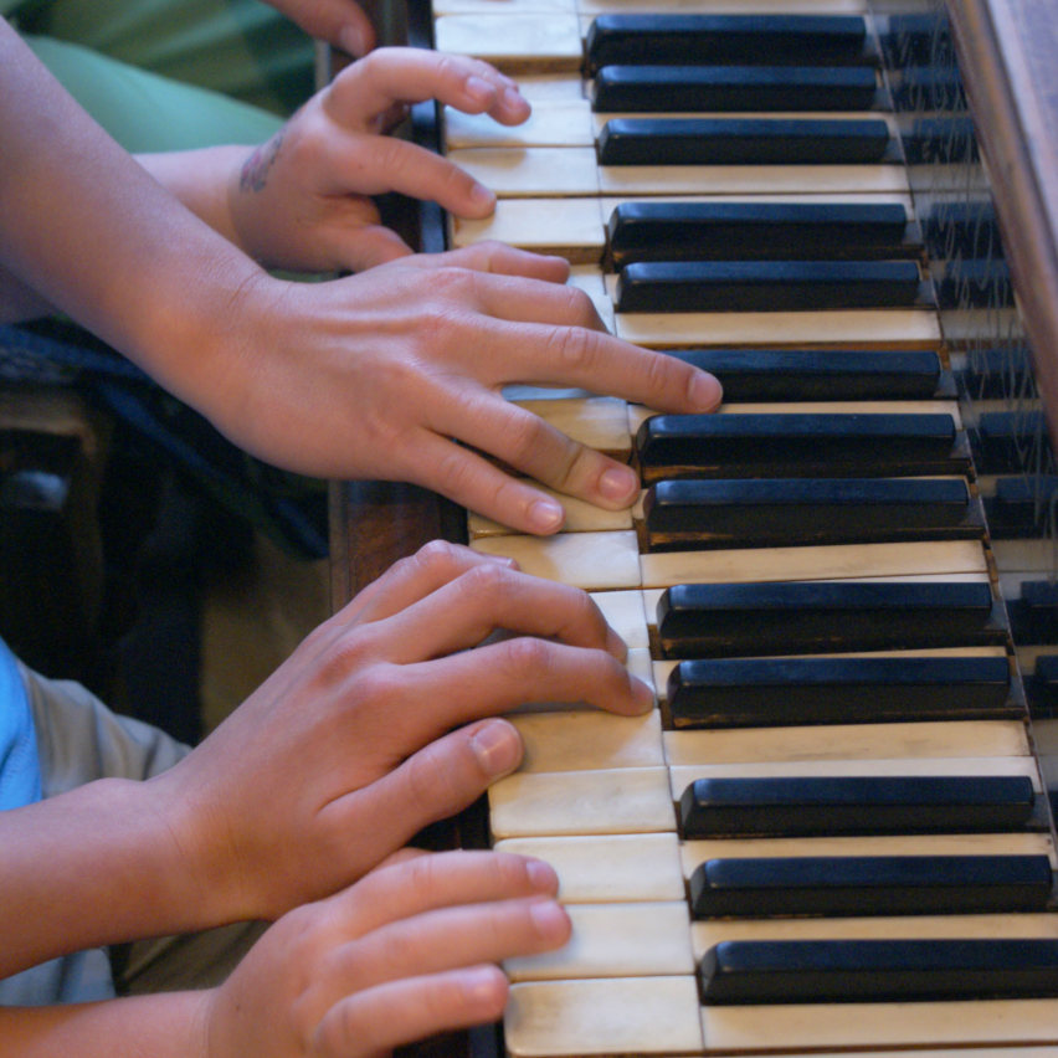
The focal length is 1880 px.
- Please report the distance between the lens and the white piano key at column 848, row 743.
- It's roughly 48.4cm from the lens.
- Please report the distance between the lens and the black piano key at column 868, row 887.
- It's roughly 46.1cm from the lens.
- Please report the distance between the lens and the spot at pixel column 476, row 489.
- It's roughly 52.3cm from the lens.
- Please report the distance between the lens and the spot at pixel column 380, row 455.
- It's roughly 54.0cm from the lens.
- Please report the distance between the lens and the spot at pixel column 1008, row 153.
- It's roughly 48.4cm from the lens.
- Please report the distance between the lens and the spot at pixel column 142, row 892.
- It's roughly 49.8cm from the lens.
